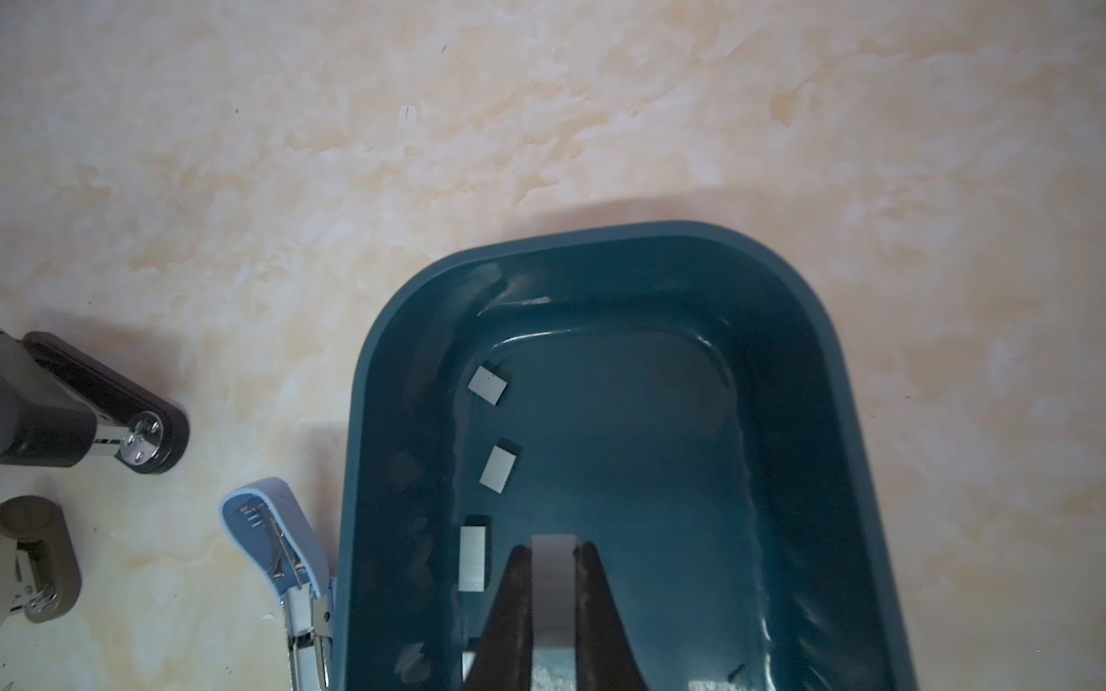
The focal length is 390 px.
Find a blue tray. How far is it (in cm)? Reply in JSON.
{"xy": [677, 416], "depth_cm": 17.9}
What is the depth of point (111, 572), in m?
0.220
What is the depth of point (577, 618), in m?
0.071
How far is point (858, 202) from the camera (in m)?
0.188
